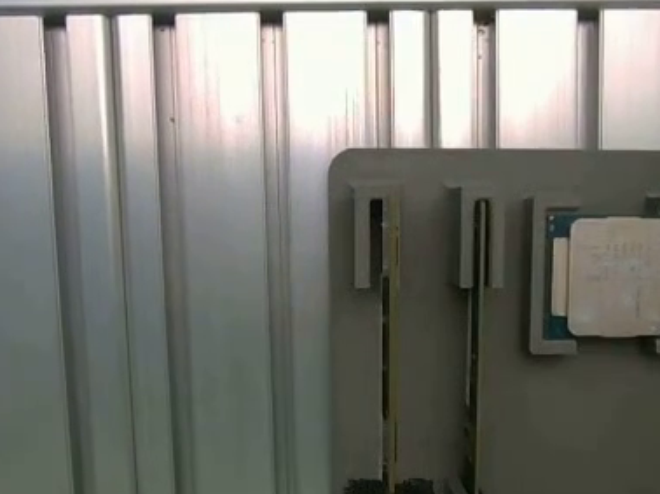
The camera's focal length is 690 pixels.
The grey holder at (589, 439) from the square processor chip at (622, 274), distance? I need it in centimetres. No need to be exact. Write numbers in words.
seven centimetres
What's the distance from my viewpoint to the grey holder at (589, 439)? I need it in centimetres. No need to be exact. Write numbers in words.
twenty-six centimetres
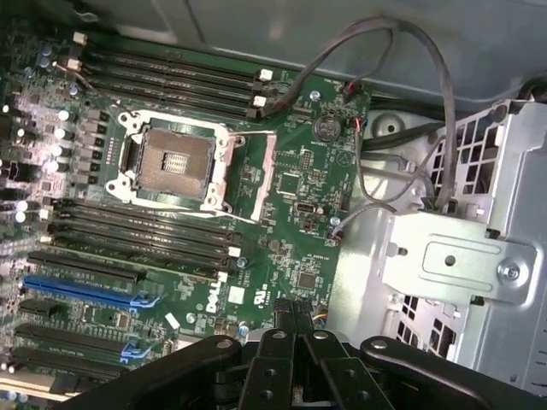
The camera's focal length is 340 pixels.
The motherboard at (291, 171) from the surface at (222, 330), distance? I need it in centimetres. No need to be exact. Write numbers in words.
fourteen centimetres
What's the distance from my viewpoint to the surface at (245, 253)? I need it in centimetres. No need to be exact. Write numbers in words.
twenty-seven centimetres
